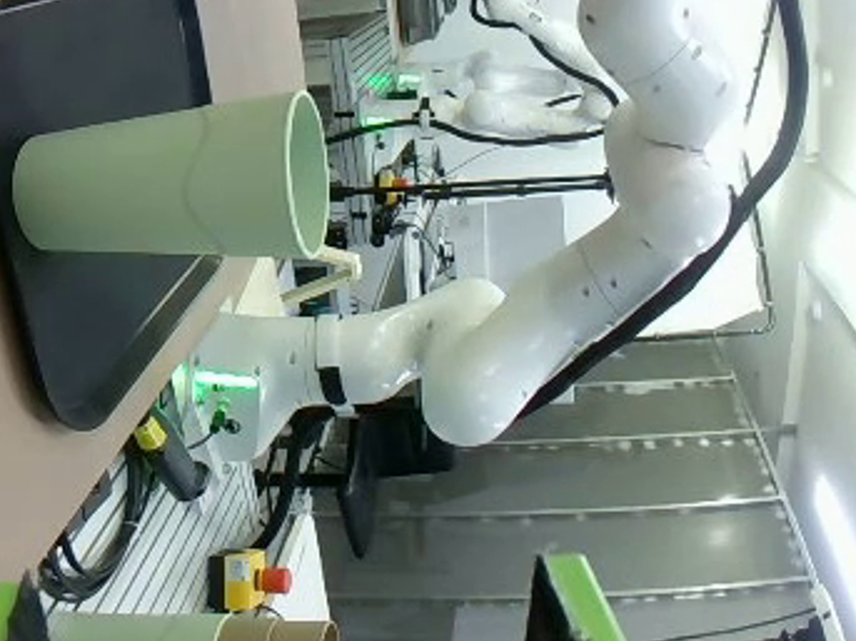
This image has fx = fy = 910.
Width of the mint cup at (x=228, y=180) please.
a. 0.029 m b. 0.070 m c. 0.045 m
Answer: b. 0.070 m
